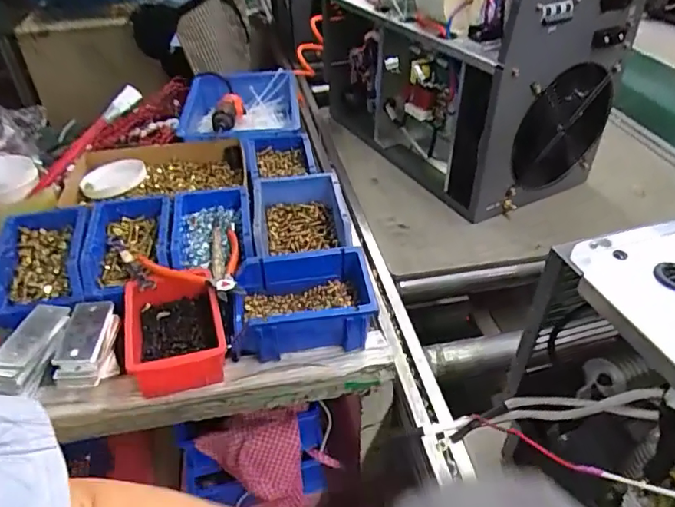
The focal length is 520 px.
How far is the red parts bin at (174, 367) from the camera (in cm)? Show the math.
Edge pixels: (164, 277), (164, 396)
Physical size ≈ 13.2 cm
Size in pixels = 396 - 277 = 119 px
Depth = focal length · physical size / size in pixels = 520 · 13.2 / 119 = 57.7 cm
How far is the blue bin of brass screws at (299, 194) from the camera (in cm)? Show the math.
Edge pixels: (252, 224), (349, 212)
Physical size ≈ 13.2 cm
Size in pixels = √((349 - 252)² + (224 - 212)²) = 98 px
Depth = focal length · physical size / size in pixels = 520 · 13.2 / 98 = 70.0 cm
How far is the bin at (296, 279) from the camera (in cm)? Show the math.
Edge pixels: (232, 305), (377, 305)
Physical size ≈ 16.7 cm
Size in pixels = 377 - 232 = 145 px
Depth = focal length · physical size / size in pixels = 520 · 16.7 / 145 = 59.9 cm
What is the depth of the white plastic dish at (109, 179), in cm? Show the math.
Edge pixels: (80, 190), (146, 168)
Physical size ≈ 11.1 cm
Size in pixels = √((146 - 80)² + (190 - 168)²) = 70 px
Depth = focal length · physical size / size in pixels = 520 · 11.1 / 70 = 82.5 cm
